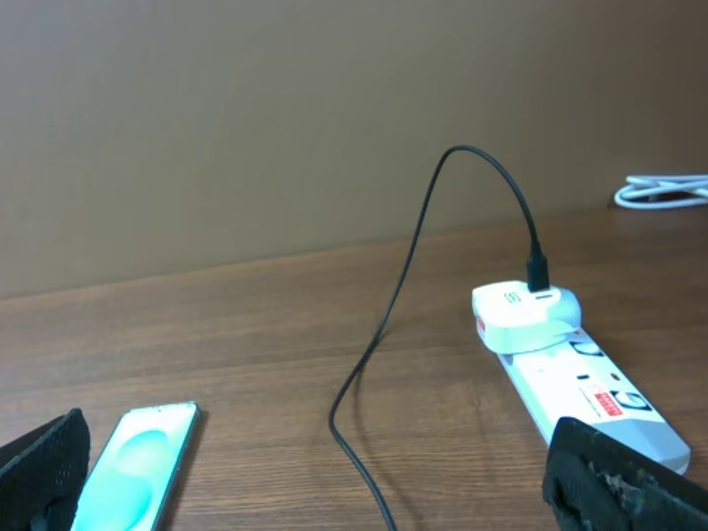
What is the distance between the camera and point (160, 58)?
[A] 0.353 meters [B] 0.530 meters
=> B
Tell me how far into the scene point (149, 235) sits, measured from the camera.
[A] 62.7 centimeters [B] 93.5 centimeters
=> A
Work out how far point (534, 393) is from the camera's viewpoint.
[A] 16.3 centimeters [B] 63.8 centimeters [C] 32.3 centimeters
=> C
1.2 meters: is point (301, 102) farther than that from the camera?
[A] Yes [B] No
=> B
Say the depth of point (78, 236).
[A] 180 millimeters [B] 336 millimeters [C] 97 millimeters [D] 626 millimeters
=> D
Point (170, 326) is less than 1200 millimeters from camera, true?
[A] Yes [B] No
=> A
